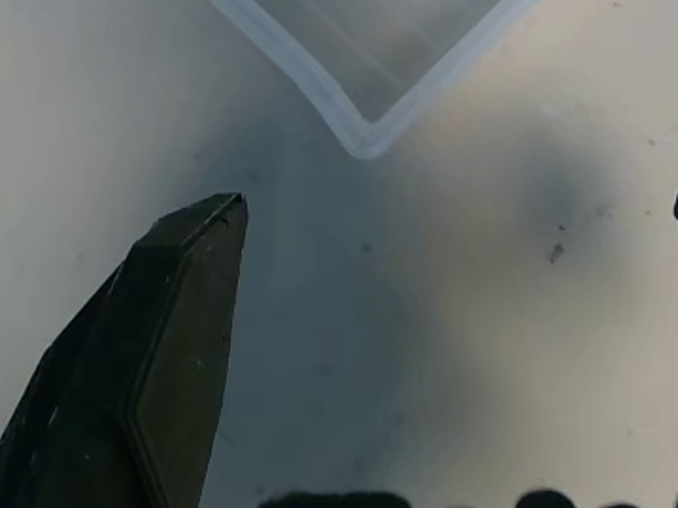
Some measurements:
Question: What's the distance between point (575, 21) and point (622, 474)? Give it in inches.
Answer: 4.3

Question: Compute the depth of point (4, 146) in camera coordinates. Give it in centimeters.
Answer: 19.6

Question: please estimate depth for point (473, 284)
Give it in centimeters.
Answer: 17.4

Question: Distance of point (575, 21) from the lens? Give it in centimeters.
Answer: 18.2

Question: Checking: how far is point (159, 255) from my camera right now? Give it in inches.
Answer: 4.0

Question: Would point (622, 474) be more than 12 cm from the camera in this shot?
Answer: Yes.

